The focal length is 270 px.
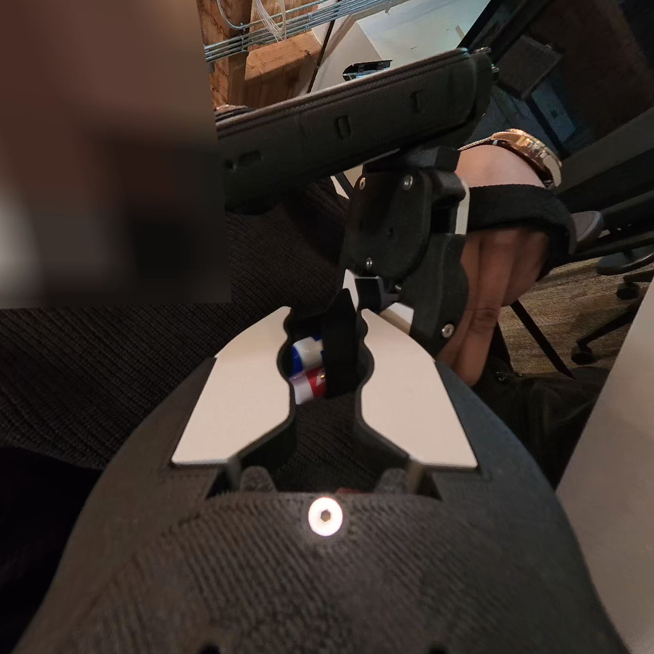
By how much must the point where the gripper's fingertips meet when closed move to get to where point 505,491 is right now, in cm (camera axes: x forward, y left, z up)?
(-8.7, -3.8, -4.2)

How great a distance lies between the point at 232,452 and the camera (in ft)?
0.212

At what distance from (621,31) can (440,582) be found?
1912 millimetres

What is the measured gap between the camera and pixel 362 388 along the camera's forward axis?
0.083 m

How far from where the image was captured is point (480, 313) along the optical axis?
0.439 feet

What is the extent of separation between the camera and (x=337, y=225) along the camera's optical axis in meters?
0.303

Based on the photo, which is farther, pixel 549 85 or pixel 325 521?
pixel 549 85

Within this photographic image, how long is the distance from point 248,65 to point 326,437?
14.367 ft

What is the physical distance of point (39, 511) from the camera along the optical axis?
18.9cm

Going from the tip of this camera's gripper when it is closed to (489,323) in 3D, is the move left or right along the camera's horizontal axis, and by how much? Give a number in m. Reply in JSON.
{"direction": "right", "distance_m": 0.080}

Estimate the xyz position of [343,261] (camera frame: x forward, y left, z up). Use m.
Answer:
(0.182, -0.011, 0.043)

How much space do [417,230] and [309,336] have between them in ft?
0.229

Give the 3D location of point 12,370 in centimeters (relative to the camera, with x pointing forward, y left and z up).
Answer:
(18.4, 21.0, -2.9)

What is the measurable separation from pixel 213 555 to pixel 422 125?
13.9 centimetres

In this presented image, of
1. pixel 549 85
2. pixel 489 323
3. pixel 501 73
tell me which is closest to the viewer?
pixel 489 323

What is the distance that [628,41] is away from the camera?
41.77 inches

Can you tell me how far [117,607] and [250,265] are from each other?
0.801ft

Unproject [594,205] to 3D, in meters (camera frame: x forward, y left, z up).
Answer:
(0.717, -0.700, 0.317)

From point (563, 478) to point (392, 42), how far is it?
4864 mm

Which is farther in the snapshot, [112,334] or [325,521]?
[112,334]

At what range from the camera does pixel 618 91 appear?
3.744ft

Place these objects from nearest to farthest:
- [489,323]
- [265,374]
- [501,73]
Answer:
[265,374], [489,323], [501,73]

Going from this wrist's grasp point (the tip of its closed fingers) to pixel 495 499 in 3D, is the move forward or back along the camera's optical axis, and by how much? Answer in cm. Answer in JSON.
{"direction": "back", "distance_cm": 8.9}

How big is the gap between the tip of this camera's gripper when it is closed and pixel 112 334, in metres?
0.174

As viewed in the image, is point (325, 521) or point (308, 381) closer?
point (325, 521)

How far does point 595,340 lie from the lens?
41.44 inches

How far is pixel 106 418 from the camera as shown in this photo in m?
0.194
